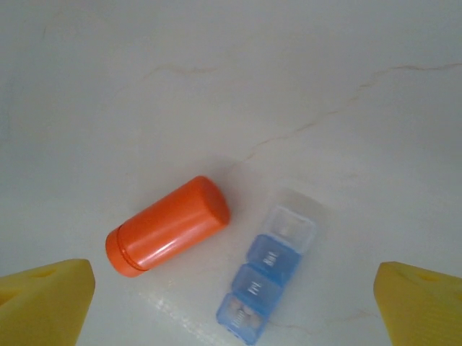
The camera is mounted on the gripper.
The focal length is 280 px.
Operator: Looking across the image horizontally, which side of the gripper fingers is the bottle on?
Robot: Left.
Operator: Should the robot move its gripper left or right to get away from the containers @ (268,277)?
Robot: Left.
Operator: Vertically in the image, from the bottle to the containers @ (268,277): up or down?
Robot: Down.
